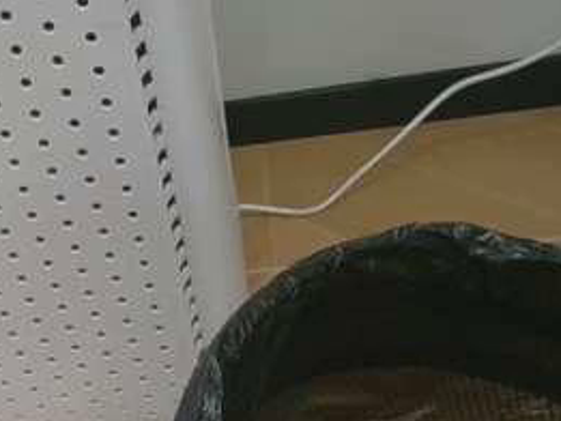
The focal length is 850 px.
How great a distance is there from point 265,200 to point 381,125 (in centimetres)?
17.8

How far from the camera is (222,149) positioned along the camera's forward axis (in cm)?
48.4

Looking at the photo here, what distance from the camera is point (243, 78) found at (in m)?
0.989

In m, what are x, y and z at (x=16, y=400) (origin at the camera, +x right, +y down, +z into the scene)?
(-0.163, 0.117, 0.500)

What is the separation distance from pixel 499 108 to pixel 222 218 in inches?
24.64

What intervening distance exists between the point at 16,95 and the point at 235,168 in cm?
61.4

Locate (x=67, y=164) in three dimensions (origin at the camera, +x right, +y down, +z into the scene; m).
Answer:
(-0.103, -0.023, 0.407)

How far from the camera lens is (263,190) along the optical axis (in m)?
0.955

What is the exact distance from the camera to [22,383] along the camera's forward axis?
19.34 inches

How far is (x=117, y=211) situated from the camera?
426mm

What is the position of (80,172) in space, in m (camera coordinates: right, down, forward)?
(-0.098, -0.019, 0.411)

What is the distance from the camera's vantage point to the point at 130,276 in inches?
17.75

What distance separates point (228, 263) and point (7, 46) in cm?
18.3

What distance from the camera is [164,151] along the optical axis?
1.377ft

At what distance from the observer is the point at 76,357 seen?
0.483m

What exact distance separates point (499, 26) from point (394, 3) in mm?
117

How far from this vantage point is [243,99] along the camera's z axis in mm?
1002
